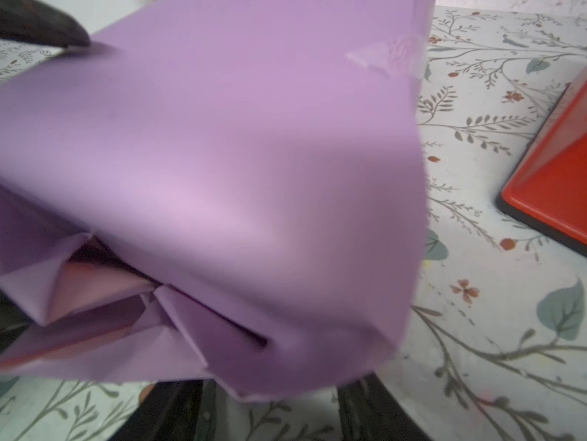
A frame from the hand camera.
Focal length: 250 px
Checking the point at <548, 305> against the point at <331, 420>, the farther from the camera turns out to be the point at <548, 305>.
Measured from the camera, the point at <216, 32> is 9.3cm away.
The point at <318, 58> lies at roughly 8.1cm from the camera.
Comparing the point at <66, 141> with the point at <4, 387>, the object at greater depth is the point at <4, 387>.
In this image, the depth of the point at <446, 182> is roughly 16.0cm.
